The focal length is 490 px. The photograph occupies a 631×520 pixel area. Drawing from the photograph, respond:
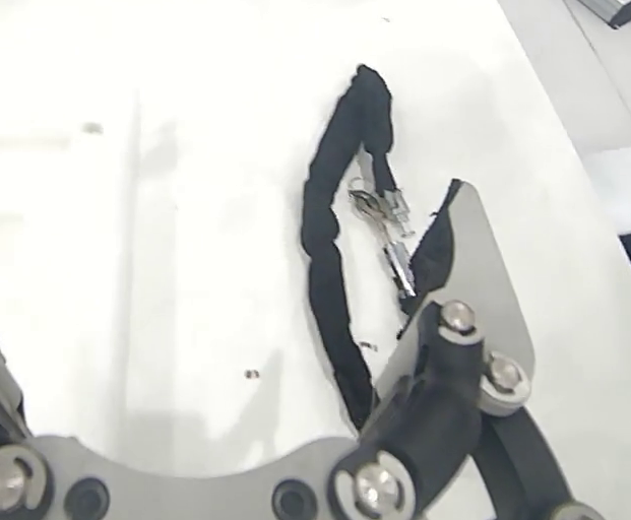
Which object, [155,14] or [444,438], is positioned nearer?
[444,438]

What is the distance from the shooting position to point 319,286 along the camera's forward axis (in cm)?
35.9

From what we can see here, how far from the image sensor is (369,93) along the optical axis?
41.5 centimetres

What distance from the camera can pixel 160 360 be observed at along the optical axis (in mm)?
338

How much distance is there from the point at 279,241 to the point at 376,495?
31.8cm

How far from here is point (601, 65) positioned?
132.1 cm

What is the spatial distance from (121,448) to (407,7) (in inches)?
18.25

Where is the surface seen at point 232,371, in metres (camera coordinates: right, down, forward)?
(-0.056, 0.075, 0.344)

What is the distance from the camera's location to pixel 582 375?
38.5cm

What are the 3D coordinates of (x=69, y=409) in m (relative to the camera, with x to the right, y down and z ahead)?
(-0.142, 0.090, 0.281)

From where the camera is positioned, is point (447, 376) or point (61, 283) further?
point (61, 283)

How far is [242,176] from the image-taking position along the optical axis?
39.3 cm

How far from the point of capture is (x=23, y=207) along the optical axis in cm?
32.0

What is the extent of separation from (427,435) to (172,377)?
0.284 m

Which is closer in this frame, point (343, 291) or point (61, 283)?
point (61, 283)

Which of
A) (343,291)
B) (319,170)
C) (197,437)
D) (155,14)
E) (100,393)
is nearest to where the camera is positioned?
(100,393)

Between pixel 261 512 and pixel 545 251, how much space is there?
392 millimetres

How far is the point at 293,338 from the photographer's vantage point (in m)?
0.358

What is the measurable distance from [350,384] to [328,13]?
34.4cm

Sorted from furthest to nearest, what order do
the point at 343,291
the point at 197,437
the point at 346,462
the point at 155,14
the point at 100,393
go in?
the point at 155,14 > the point at 343,291 > the point at 197,437 > the point at 100,393 > the point at 346,462

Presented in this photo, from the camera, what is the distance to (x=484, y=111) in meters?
0.451

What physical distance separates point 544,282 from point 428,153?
0.126 meters

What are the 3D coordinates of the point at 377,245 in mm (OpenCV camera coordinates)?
(46, -12, 393)
